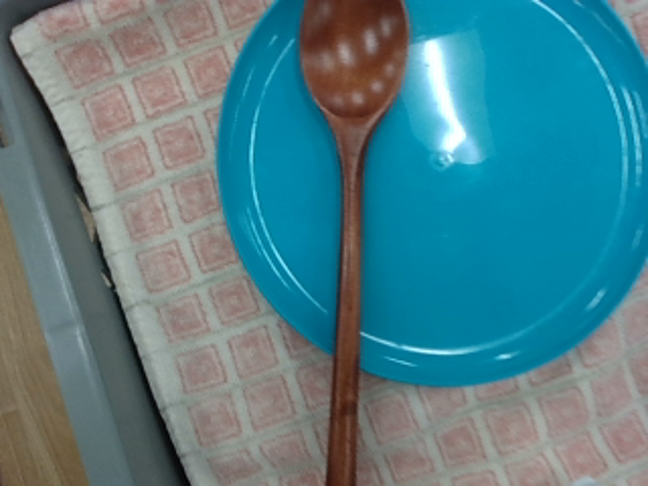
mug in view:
no
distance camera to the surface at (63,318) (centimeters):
22.5
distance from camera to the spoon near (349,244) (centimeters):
23.7
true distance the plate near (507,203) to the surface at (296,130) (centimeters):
8.9
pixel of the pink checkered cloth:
(142,183)
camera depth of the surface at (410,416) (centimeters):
25.0
